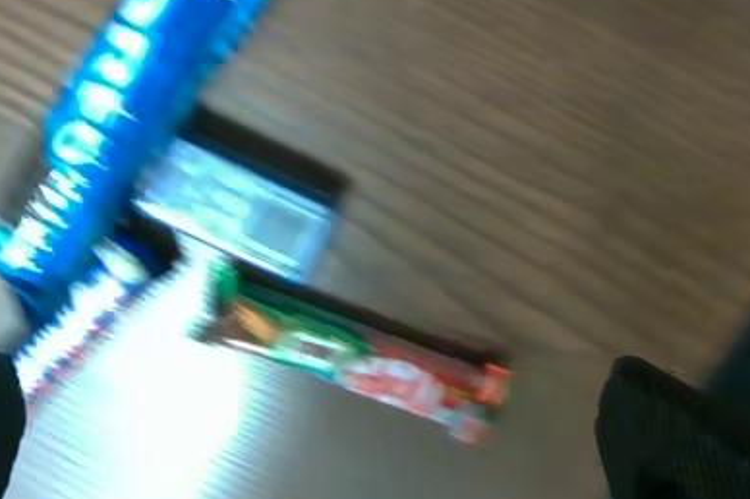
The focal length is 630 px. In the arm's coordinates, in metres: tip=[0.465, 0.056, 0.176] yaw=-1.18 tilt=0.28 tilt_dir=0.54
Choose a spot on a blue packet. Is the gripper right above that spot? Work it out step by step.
Blue packet: pixel (126, 88)
Going straight down, the gripper lands at: (319, 166)
Offset right in the image ≈ -0.071 m
Offset up in the image ≈ 0.036 m
Image right, in the arm's axes = (cos(yaw), sin(yaw)) = (cos(-1.18), sin(-1.18)) = (0.381, -0.925)
Image up, in the arm's axes = (-sin(yaw), cos(yaw)) = (0.925, 0.381)
Move = offset right × image right + offset up × image up = -0.071 × (0.381, -0.925) + 0.036 × (0.925, 0.381) = (0.006, 0.079) m
New position = tip + move = (0.465, 0.056) + (0.006, 0.079) = (0.471, 0.135) m
Length of the move = √(0.006² + 0.079²) = 0.079 m
Lined up (within 0.02 m)? 0.079 ≥ 0.02, so no
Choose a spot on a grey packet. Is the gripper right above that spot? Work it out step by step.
Grey packet: pixel (242, 204)
Going straight down, the gripper lands at: (319, 166)
Offset right in the image ≈ -0.031 m
Offset up in the image ≈ -0.012 m
Image right, in the arm's axes = (cos(yaw), sin(yaw)) = (cos(-1.18), sin(-1.18)) = (0.381, -0.925)
Image up, in the arm's axes = (-sin(yaw), cos(yaw)) = (0.925, 0.381)
Move = offset right × image right + offset up × image up = -0.031 × (0.381, -0.925) + (-0.012) × (0.925, 0.381) = (-0.023, 0.024) m
New position = tip + move = (0.465, 0.056) + (-0.023, 0.024) = (0.442, 0.080) m
Length of the move = √((-0.023)² + 0.024²) = 0.033 m
Lined up (within 0.02 m)? 0.033 ≥ 0.02, so no
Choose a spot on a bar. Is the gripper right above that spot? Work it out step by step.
Bar: pixel (346, 349)
Going straight down, the gripper lands at: (319, 166)
Offset right in the image ≈ 0.014 m
Offset up in the image ≈ -0.077 m
Image right, in the arm's axes = (cos(yaw), sin(yaw)) = (cos(-1.18), sin(-1.18)) = (0.381, -0.925)
Image up, in the arm's axes = (-sin(yaw), cos(yaw)) = (0.925, 0.381)
Move = offset right × image right + offset up × image up = 0.014 × (0.381, -0.925) + (-0.077) × (0.925, 0.381) = (-0.066, -0.042) m
New position = tip + move = (0.465, 0.056) + (-0.066, -0.042) = (0.399, 0.014) m
Length of the move = √((-0.066)² + (-0.042)²) = 0.078 m
Lined up (within 0.02 m)? 0.078 ≥ 0.02, so no
